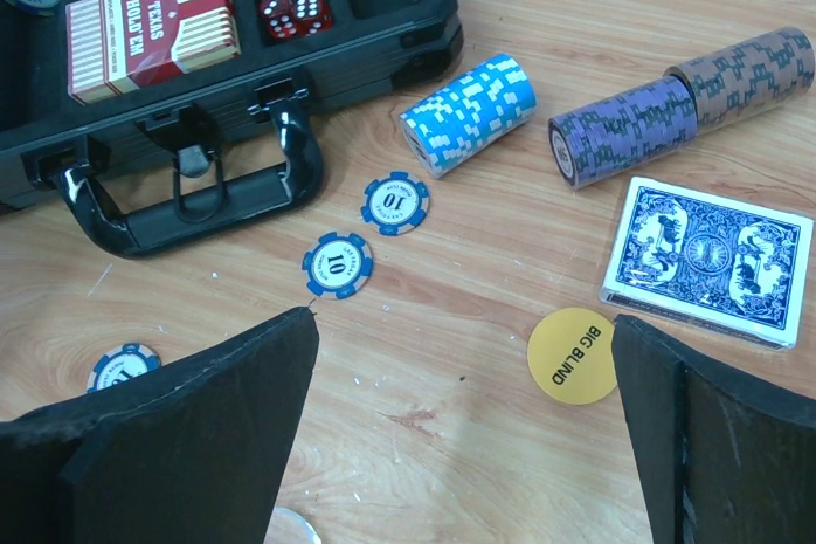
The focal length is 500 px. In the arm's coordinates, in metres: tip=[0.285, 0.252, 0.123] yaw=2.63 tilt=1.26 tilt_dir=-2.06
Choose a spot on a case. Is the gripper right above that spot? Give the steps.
Case: at (69, 145)
Spot straight below the gripper: (493, 377)
Gap right in the picture ≈ -0.225 m
Gap up in the picture ≈ 0.119 m
Picture right, in the arm's axes = (cos(yaw), sin(yaw)) = (cos(2.63), sin(2.63)) = (-0.872, 0.490)
Picture up, in the arm's axes = (-sin(yaw), cos(yaw)) = (-0.490, -0.872)
Move = gap right × picture right + gap up × picture up = -0.225 × (-0.872, 0.490) + 0.119 × (-0.490, -0.872) = (0.138, -0.214) m
Goal = tip + move = (0.285, 0.252) + (0.138, -0.214) = (0.423, 0.038) m
Length of the move = √(0.138² + (-0.214)²) = 0.255 m
Lined up (within 0.02 m)? 0.255 ≥ 0.02, so no
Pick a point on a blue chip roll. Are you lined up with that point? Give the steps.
Blue chip roll: at (482, 105)
Spot straight below the gripper: (493, 377)
Gap right in the picture ≈ -0.002 m
Gap up in the picture ≈ 0.136 m
Picture right, in the arm's axes = (cos(yaw), sin(yaw)) = (cos(2.63), sin(2.63)) = (-0.872, 0.490)
Picture up, in the arm's axes = (-sin(yaw), cos(yaw)) = (-0.490, -0.872)
Move = gap right × picture right + gap up × picture up = -0.002 × (-0.872, 0.490) + 0.136 × (-0.490, -0.872) = (-0.065, -0.120) m
Goal = tip + move = (0.285, 0.252) + (-0.065, -0.120) = (0.220, 0.132) m
Length of the move = √((-0.065)² + (-0.120)²) = 0.136 m
Lined up (within 0.02 m)? 0.136 ≥ 0.02, so no
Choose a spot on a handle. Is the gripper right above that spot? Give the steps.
Handle: at (262, 193)
Spot straight below the gripper: (493, 377)
Gap right in the picture ≈ -0.127 m
Gap up in the picture ≈ 0.100 m
Picture right, in the arm's axes = (cos(yaw), sin(yaw)) = (cos(2.63), sin(2.63)) = (-0.872, 0.490)
Picture up, in the arm's axes = (-sin(yaw), cos(yaw)) = (-0.490, -0.872)
Move = gap right × picture right + gap up × picture up = -0.127 × (-0.872, 0.490) + 0.100 × (-0.490, -0.872) = (0.062, -0.149) m
Goal = tip + move = (0.285, 0.252) + (0.062, -0.149) = (0.347, 0.103) m
Length of the move = √(0.062² + (-0.149)²) = 0.161 m
Lined up (within 0.02 m)? 0.161 ≥ 0.02, so no
